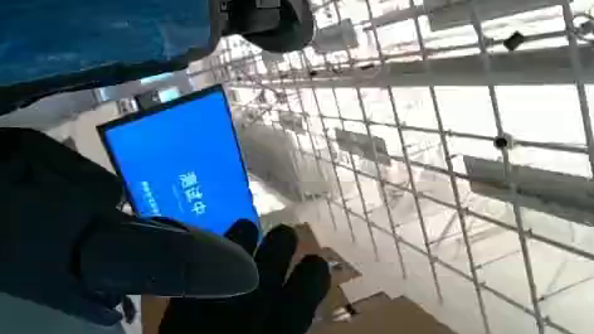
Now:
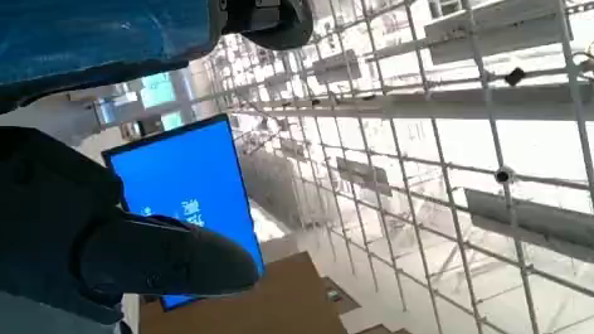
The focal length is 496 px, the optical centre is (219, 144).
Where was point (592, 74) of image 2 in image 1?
[592, 37]
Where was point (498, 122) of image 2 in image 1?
[498, 88]
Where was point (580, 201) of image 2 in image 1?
[579, 164]
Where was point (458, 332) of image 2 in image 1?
[457, 297]
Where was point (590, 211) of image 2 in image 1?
[589, 174]
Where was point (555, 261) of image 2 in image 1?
[554, 225]
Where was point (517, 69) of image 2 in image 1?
[516, 34]
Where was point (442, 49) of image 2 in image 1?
[440, 16]
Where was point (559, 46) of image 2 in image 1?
[559, 8]
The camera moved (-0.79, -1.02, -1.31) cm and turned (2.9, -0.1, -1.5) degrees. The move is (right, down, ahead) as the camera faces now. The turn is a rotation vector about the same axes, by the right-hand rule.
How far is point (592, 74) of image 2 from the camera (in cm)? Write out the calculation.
Match in image 1: (592, 37)
Lens distortion: small
Without the rotation = (592, 37) rotated by (-2.9, 0.1, 1.5) degrees = (592, 73)
Shift in y = 73 - 74 = -1 px, too small to triangulate
Estimated depth ~ 237.4 cm
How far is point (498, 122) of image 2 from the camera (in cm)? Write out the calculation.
Match in image 1: (498, 88)
Lens distortion: small
Without the rotation = (498, 88) rotated by (-2.9, 0.1, 1.5) degrees = (499, 121)
Shift in x = 499 - 498 = 1 px, too small to triangulate
Estimated depth ~ 316.9 cm
